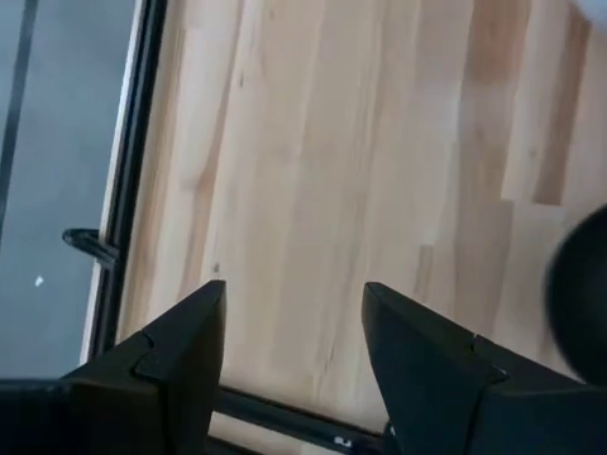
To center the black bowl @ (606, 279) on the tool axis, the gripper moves 23.7 centimeters right and 7.8 centimeters down.
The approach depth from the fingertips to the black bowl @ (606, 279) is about 16.8 centimeters.
